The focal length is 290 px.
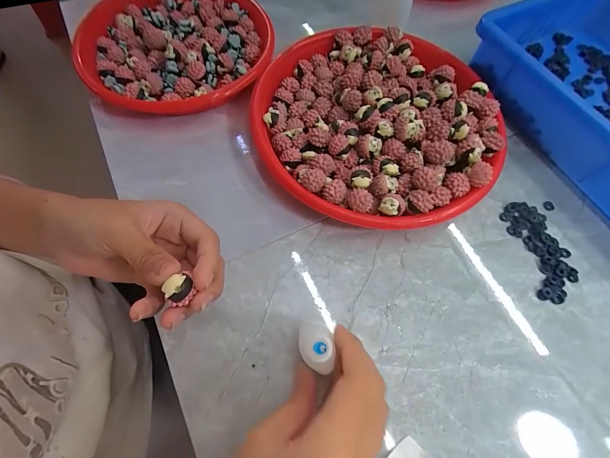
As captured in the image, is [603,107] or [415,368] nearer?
[415,368]

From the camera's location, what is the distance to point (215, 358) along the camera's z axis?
213 millimetres

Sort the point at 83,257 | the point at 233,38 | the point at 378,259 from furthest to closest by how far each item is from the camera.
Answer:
the point at 233,38 → the point at 378,259 → the point at 83,257

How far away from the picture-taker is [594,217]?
10.94 inches

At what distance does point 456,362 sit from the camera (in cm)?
22.2

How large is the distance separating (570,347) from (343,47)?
1.109 ft

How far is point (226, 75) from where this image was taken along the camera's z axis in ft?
0.96

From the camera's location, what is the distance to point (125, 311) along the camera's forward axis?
0.35 meters

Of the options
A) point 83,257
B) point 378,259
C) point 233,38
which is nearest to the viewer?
point 83,257

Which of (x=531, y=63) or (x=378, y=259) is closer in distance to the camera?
(x=378, y=259)

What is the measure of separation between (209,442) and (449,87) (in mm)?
364

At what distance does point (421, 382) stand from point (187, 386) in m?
0.17

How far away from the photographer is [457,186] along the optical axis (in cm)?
24.5

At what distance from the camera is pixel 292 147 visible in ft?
0.89

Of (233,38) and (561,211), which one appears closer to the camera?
(561,211)

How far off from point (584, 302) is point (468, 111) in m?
0.19

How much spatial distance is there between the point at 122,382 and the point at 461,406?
1.075ft

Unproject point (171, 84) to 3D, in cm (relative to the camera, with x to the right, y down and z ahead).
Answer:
(-13.1, -14.2, 28.9)

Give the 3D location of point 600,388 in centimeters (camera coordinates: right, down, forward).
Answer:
(22.0, 11.9, 22.0)

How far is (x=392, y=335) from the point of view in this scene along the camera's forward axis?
0.23 meters

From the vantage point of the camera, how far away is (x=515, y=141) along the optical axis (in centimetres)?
31.0

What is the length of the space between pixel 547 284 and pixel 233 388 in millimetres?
265

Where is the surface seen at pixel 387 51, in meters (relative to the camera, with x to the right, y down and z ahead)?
(0.088, -0.190, 0.315)
